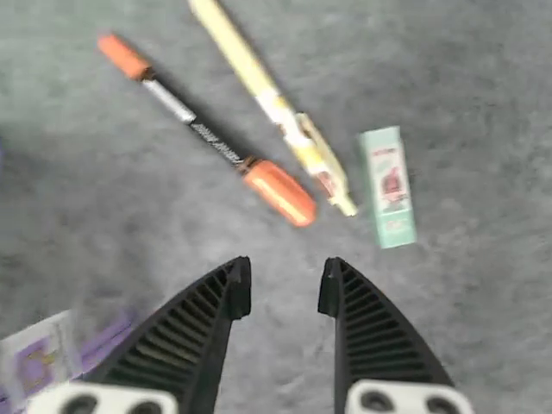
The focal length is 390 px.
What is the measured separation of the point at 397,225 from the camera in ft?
0.644

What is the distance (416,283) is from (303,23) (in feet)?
0.495

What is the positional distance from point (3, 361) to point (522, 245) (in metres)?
0.247

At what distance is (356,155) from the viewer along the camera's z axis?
0.208 metres

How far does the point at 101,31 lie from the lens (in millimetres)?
205

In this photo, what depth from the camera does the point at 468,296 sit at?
21.4 centimetres

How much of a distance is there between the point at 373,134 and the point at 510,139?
7.6cm

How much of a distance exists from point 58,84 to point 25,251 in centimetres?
9.3

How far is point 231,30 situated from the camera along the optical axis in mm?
195

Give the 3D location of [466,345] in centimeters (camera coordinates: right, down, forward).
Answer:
(10.1, 7.7, 21.7)

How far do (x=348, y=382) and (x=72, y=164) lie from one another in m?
0.192

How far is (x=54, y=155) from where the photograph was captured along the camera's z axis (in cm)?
21.1

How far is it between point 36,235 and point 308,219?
15.0 cm

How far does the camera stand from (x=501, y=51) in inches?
7.90

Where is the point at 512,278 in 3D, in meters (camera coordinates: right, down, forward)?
(0.124, 0.038, 0.212)

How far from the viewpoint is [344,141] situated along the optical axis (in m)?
0.207

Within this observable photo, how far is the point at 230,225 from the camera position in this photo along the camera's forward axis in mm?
213

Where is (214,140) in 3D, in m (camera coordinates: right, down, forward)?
(-0.036, -0.035, 0.200)
